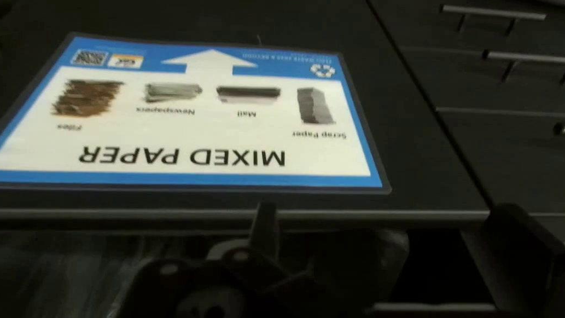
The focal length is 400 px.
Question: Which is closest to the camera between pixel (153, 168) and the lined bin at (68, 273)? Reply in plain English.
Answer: Going with pixel (153, 168).

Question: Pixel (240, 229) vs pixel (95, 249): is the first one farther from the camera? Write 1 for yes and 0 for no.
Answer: 0

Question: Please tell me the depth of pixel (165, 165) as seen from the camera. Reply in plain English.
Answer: Around 30.0 cm.

